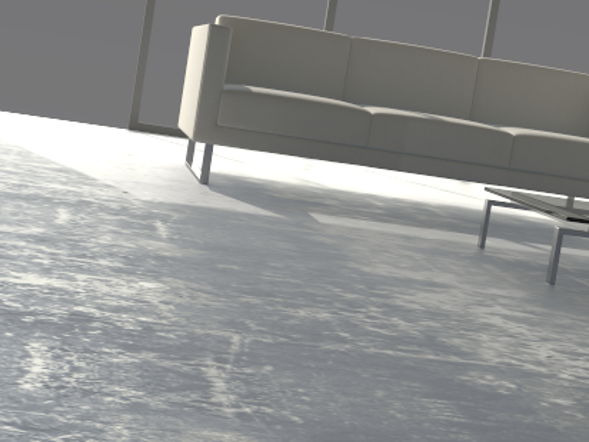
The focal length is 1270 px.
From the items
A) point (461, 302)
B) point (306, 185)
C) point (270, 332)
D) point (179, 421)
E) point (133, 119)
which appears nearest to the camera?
point (179, 421)

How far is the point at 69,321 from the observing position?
2.07 metres

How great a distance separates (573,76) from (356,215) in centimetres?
157

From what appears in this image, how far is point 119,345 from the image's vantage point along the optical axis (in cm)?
196

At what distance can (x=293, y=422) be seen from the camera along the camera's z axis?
1678mm

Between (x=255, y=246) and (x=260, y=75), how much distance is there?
212 centimetres

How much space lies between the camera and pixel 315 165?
22.0 ft

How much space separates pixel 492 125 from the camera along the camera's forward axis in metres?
5.26

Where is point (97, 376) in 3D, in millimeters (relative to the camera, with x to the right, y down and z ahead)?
(-270, 213, 1756)

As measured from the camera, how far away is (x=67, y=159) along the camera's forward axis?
4.86 meters

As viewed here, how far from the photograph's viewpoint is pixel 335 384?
1.93 metres

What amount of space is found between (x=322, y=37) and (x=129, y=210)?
195 centimetres

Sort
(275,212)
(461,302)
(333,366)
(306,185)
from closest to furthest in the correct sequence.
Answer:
(333,366) < (461,302) < (275,212) < (306,185)

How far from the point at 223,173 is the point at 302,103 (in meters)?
0.71

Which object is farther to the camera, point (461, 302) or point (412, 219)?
point (412, 219)

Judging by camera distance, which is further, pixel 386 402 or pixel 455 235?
pixel 455 235

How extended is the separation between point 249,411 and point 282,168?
176 inches

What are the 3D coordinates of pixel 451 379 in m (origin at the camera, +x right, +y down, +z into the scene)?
(0.26, 0.26, 2.08)

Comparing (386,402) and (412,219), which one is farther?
(412,219)

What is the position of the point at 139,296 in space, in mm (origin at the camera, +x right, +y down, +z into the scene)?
(-288, 140, 2367)

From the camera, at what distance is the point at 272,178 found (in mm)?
5461

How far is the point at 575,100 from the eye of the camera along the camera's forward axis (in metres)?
5.51

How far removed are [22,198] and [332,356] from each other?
5.41 feet
